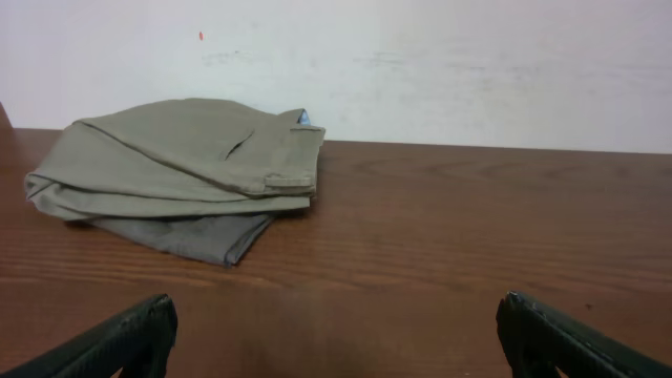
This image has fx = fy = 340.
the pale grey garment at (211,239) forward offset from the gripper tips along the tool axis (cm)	20.9
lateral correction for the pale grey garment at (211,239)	left
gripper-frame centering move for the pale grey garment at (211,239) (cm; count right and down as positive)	[-12.5, 12.0]
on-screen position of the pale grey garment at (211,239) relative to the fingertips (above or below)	above
